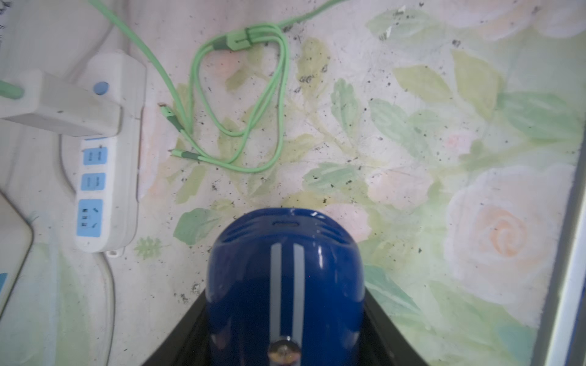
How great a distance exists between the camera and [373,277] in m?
0.153

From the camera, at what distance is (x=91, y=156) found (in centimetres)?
20.6

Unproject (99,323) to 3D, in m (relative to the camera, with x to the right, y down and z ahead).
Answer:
(-0.203, 0.149, 0.222)

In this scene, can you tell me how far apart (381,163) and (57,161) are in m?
0.386

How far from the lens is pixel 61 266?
0.810 ft

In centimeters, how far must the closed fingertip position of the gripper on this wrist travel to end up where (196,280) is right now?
13.7

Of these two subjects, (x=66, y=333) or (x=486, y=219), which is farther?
(x=66, y=333)

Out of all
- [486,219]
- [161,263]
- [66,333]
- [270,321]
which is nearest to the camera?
[270,321]

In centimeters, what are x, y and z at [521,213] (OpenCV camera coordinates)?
(15.4, 2.2, 13.4)

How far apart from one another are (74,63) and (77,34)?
3.9 centimetres

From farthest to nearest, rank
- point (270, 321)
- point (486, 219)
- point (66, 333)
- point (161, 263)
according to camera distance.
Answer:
1. point (66, 333)
2. point (161, 263)
3. point (486, 219)
4. point (270, 321)

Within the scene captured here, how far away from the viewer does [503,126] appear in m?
0.141

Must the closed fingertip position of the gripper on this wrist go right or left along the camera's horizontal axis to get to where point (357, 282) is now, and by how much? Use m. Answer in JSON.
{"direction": "right", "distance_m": 0.025}

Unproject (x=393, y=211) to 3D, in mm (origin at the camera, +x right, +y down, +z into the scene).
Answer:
(80, 24, 154)

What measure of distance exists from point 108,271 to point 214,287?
233 mm

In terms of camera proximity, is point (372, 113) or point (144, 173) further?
point (144, 173)

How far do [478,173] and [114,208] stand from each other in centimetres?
30.5

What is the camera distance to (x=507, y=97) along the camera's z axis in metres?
0.142

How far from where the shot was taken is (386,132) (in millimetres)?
160

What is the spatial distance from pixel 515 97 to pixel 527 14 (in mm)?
57

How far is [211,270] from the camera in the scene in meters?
0.072

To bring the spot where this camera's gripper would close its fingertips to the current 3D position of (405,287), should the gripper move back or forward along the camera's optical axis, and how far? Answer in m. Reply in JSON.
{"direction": "forward", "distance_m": 0.052}

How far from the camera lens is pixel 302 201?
0.173 meters

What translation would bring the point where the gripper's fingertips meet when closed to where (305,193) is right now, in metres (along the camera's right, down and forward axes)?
(0.016, -0.038, 0.077)

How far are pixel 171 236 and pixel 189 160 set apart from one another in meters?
0.074

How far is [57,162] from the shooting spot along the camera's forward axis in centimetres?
26.5
